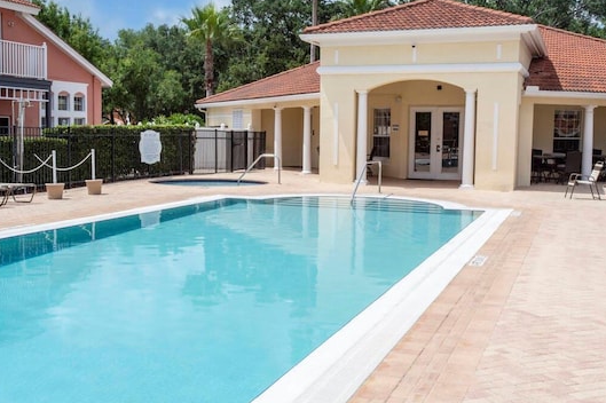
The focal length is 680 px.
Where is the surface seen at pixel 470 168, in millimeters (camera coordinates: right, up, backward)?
(5256, 1028, -21493)

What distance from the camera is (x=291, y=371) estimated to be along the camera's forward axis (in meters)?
5.83

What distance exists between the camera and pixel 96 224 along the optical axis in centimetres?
1420

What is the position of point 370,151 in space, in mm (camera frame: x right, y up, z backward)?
(2567, 1895, -25904)

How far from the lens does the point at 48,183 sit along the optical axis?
62.1 ft

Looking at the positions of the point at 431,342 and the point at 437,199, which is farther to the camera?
the point at 437,199

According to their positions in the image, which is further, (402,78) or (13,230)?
(402,78)

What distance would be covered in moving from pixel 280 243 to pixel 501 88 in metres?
10.9

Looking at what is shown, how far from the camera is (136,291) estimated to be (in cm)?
921

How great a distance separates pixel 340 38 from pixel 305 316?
1535 cm

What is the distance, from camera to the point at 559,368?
5.60 metres

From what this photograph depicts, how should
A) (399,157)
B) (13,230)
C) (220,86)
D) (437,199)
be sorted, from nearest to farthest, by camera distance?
(13,230)
(437,199)
(399,157)
(220,86)

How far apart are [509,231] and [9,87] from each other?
18056mm

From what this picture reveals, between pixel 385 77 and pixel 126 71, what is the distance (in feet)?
102

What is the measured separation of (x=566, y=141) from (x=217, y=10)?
2871 cm

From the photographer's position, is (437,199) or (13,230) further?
(437,199)

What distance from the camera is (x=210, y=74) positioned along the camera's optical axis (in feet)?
158

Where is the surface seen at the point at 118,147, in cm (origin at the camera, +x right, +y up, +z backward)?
(-610, 180, -2241)

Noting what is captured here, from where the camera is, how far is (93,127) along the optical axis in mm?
21062

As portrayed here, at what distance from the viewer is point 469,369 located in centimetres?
552

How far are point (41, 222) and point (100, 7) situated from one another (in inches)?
2439

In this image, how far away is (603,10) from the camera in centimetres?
4532

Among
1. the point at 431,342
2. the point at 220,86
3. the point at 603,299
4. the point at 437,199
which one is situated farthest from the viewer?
the point at 220,86
